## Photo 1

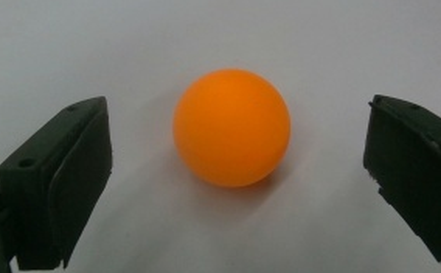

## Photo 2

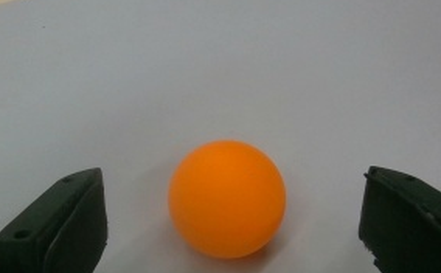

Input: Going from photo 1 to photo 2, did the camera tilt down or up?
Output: up
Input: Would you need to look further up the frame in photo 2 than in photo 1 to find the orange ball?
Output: no
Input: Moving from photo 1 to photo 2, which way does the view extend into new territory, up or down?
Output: up
